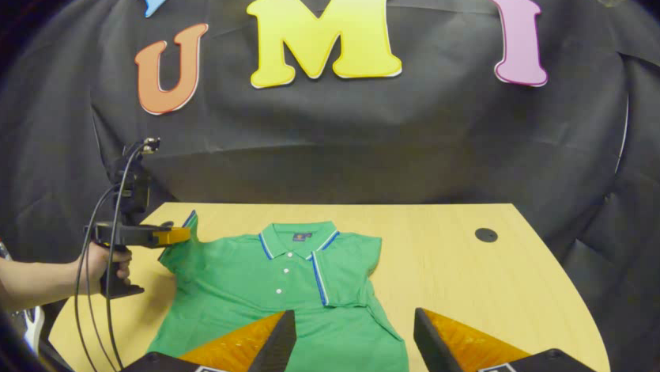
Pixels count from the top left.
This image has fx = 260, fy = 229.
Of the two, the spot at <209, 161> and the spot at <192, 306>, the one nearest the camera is the spot at <192, 306>.
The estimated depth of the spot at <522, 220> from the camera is 51.1 cm.
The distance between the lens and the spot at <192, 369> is 6.0 cm.
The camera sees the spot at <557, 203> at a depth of 53.6 cm.
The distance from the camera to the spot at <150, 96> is 60.8 cm.
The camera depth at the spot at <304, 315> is 33.9 cm.
